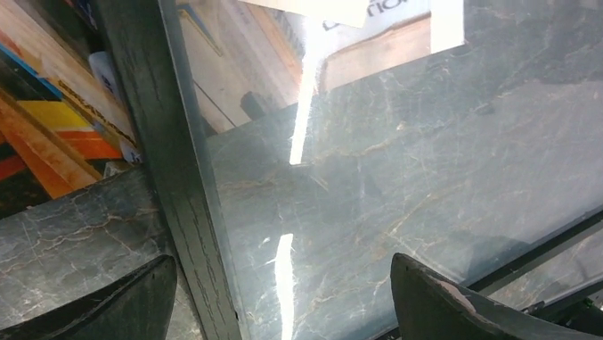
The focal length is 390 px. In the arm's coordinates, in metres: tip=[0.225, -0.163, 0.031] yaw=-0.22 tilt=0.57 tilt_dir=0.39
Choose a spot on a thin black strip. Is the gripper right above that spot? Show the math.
Thin black strip: at (1, 152)
Going straight down, the gripper lands at: (254, 229)
Error right in the picture ≈ -0.077 m
Error up in the picture ≈ 0.054 m
Picture right, in the arm's axes = (cos(yaw), sin(yaw)) = (cos(-0.22), sin(-0.22)) = (0.976, -0.218)
Picture up, in the arm's axes = (-sin(yaw), cos(yaw)) = (0.218, 0.976)
Move = error right · picture right + error up · picture up = -0.077 · (0.976, -0.218) + 0.054 · (0.218, 0.976) = (-0.063, 0.069) m
New position = tip + move = (0.225, -0.163) + (-0.063, 0.069) = (0.162, -0.094) m
Length of the move = √((-0.063)² + 0.069²) = 0.093 m
Lined up (within 0.02 m)? 0.093 ≥ 0.02, so no
